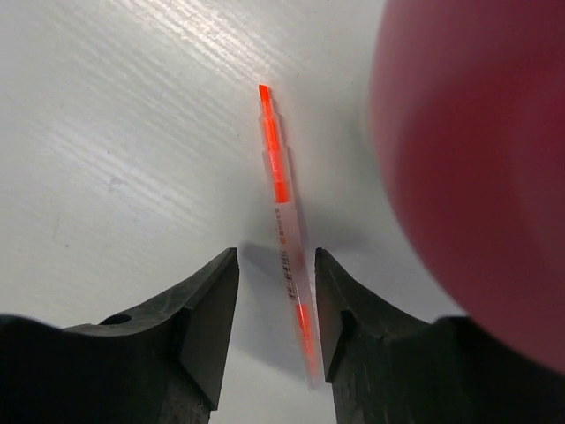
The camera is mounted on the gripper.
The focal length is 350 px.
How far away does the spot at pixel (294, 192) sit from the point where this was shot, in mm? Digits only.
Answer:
145
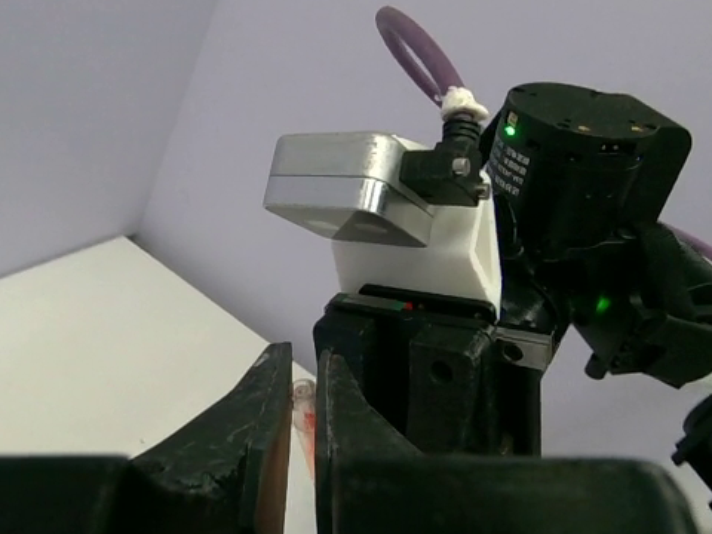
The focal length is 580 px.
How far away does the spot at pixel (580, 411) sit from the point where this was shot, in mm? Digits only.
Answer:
803
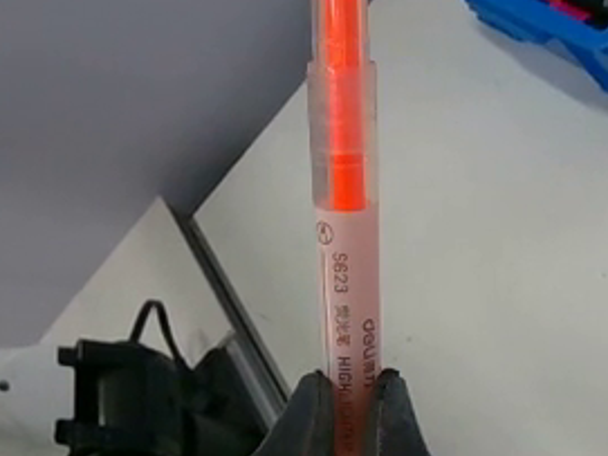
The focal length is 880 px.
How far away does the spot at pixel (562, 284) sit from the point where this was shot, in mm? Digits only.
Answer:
485
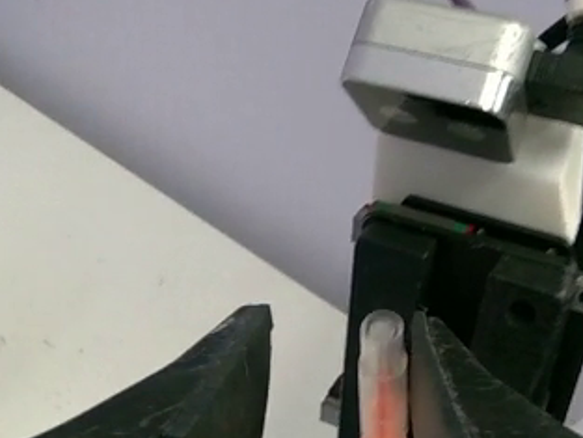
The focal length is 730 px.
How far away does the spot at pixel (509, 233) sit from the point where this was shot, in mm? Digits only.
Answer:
197
